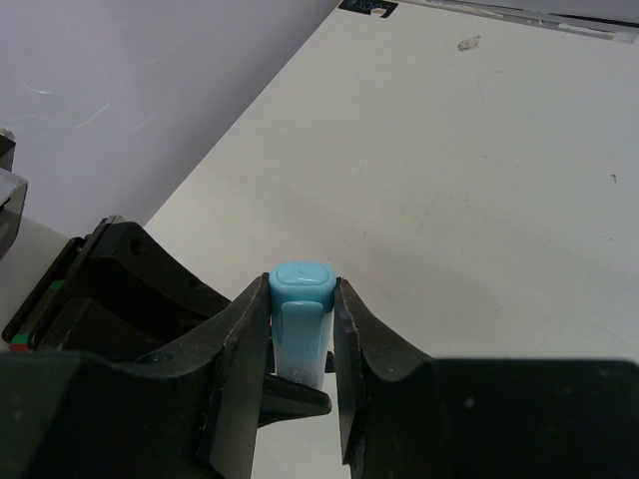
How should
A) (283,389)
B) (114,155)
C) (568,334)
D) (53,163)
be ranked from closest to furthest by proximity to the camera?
(283,389)
(568,334)
(53,163)
(114,155)

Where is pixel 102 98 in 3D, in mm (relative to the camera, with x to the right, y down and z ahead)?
(-299, -202, 532)

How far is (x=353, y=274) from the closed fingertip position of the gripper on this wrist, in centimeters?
30.5

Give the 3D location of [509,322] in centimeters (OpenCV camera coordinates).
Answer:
(18.1, 7.4, 37.0)

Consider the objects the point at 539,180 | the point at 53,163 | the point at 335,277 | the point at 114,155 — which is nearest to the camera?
the point at 335,277

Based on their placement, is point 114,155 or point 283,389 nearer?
point 283,389

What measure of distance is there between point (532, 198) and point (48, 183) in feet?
2.02

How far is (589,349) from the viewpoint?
0.34m

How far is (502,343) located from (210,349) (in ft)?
1.15

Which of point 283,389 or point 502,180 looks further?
point 502,180

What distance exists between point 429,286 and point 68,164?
0.51 m

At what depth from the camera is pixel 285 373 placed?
172 mm

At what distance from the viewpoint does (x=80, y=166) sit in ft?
1.82

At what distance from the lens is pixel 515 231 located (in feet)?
1.32

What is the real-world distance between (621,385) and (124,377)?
0.155ft

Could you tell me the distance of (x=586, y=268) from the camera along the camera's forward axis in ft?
1.20

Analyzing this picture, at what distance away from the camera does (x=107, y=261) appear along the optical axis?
15.3cm

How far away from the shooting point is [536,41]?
0.49 metres

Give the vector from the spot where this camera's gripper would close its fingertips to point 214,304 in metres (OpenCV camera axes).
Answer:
(-0.043, 0.011, 0.034)

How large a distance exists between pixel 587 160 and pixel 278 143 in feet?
1.29

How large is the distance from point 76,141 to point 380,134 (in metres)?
0.42

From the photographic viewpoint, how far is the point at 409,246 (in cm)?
43.9

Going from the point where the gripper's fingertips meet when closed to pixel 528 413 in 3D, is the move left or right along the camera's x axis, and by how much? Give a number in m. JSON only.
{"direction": "right", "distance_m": 0.023}

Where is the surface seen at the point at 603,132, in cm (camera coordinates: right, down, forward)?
(30.3, -12.1, 41.2)

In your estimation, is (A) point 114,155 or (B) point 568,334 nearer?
(B) point 568,334

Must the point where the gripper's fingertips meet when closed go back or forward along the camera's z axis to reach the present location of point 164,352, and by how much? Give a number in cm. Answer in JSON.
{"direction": "back", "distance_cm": 7.0}

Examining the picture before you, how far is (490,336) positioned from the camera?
0.37m
